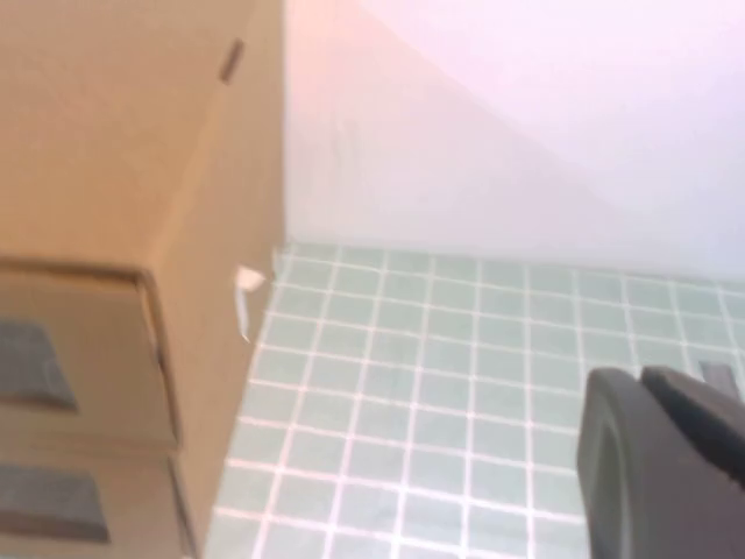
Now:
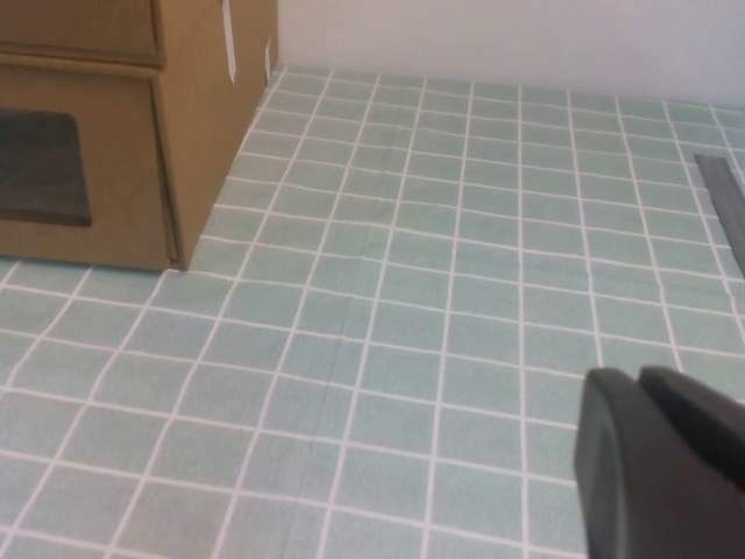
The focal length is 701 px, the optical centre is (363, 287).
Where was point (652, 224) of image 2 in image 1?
hidden
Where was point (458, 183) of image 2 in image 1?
[466, 414]
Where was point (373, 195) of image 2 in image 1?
[383, 437]
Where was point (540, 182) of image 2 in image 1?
[548, 410]
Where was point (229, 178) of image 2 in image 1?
[240, 420]
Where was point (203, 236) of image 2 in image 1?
[216, 510]
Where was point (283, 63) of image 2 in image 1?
[291, 241]
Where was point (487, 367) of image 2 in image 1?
out of view
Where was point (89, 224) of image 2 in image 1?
[108, 541]
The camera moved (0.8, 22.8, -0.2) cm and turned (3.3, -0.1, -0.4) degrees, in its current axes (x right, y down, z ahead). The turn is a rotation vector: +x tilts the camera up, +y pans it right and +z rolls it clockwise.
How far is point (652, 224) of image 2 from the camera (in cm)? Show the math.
Match in image 1: hidden, so can't triangulate
Depth by eye ≈ 55.1 cm
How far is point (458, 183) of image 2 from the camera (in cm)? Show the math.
Match in image 1: (466, 414)
Lens distortion: small
Without the rotation = (466, 414) rotated by (-3.3, 0.1, 0.4) degrees = (467, 457)
Shift in y = 457 − 183 = 274 px
Pixels from centre = 457 − 287 = 170 px
Depth = (focal length × move down − pixels from centre × move ahead) / shift = (701 × 22.8 − 170 × (-0.2)) / 274 = (15982.8 − (-34)) / 274 = 16016.8 / 274 = 58.5 cm
